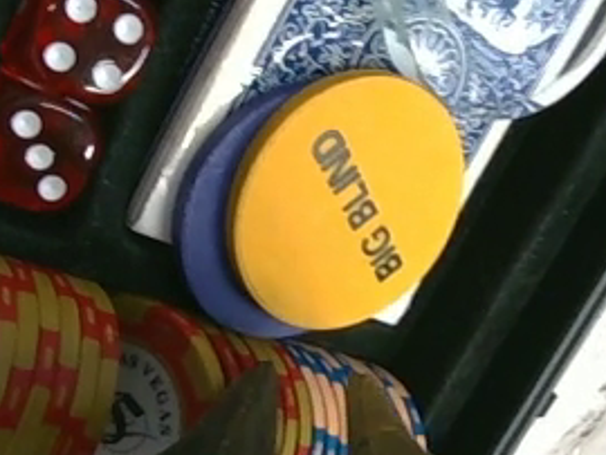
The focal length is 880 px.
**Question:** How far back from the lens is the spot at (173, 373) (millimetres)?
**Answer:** 142mm

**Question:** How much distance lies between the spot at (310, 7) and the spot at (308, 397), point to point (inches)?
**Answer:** 2.7in

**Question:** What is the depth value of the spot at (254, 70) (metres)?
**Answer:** 0.142m

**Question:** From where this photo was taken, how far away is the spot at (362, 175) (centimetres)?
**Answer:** 15.2cm

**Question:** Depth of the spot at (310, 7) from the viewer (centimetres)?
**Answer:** 14.2cm

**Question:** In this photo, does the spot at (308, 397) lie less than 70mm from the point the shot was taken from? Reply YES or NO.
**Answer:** NO

